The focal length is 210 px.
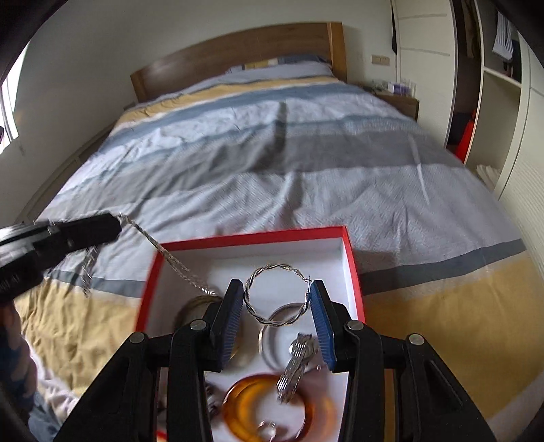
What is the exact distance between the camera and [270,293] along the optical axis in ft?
0.653

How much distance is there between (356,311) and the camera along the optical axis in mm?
155

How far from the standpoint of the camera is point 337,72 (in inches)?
48.72

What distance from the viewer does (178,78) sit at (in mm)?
1286

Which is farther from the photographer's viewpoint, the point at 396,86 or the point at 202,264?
the point at 396,86

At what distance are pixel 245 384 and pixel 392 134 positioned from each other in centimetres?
50.2

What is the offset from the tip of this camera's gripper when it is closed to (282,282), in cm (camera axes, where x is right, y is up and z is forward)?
(0.5, -1.4, 7.5)

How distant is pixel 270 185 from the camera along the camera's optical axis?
0.993 ft

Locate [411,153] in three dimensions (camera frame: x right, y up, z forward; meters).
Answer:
(0.251, 0.145, 0.312)

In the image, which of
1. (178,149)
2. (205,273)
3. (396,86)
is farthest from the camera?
(396,86)

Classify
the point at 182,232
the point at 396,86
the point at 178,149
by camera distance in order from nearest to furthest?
the point at 182,232 → the point at 178,149 → the point at 396,86

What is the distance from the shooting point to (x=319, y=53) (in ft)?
3.782

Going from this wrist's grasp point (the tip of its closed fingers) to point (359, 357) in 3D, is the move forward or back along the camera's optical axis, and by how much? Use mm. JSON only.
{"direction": "back", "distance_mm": 72}

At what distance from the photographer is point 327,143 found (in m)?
0.377

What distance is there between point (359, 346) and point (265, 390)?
0.128 m

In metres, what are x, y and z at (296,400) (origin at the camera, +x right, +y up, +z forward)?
(0.016, -0.140, 0.132)

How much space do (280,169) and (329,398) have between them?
0.318 m

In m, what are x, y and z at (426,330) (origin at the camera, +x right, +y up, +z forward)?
(0.136, -0.090, 0.139)

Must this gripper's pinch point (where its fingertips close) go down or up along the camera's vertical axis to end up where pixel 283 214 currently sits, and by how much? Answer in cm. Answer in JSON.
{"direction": "up", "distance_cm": 5.7}

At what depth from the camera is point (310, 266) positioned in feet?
0.686

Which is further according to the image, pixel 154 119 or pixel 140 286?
pixel 154 119

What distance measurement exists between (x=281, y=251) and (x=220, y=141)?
0.378m

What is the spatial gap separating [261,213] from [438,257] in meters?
0.223

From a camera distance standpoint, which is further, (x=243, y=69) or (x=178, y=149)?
(x=243, y=69)

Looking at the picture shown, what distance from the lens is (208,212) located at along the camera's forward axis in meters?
0.288

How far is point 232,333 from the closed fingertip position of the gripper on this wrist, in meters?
0.049

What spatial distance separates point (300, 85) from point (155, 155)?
2.706ft
